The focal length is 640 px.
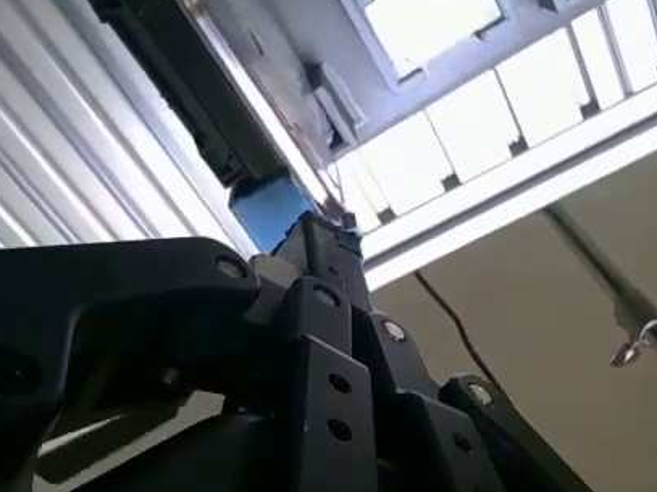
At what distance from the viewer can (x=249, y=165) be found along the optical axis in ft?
0.589

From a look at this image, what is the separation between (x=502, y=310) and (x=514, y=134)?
40.22 inches

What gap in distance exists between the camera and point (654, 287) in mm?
1330

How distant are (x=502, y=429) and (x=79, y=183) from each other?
0.298m

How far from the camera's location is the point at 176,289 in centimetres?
9.4

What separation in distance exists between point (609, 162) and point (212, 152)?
0.254 m

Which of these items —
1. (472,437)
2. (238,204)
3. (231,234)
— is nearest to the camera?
(472,437)

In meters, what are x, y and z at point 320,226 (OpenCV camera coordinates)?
(-0.002, -0.004, 0.151)

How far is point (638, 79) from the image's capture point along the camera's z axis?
33.3cm

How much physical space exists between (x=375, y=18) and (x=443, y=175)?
0.098m

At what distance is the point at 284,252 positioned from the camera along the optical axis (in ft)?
0.473

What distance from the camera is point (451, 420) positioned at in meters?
0.093

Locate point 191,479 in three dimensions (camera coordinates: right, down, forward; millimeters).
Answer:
(-16, 27, 70)

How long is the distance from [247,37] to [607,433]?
59.27 inches

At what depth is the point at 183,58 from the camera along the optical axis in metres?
0.165

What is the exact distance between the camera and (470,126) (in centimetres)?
34.0

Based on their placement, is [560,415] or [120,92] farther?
[560,415]

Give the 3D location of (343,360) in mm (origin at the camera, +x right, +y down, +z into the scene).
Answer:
(2, 17, 96)

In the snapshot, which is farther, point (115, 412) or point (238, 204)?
point (238, 204)

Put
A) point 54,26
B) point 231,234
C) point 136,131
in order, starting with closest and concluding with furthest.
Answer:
1. point 54,26
2. point 136,131
3. point 231,234

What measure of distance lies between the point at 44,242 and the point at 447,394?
12.80 inches

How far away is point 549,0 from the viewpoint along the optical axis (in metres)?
0.286

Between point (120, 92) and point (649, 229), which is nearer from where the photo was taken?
point (120, 92)
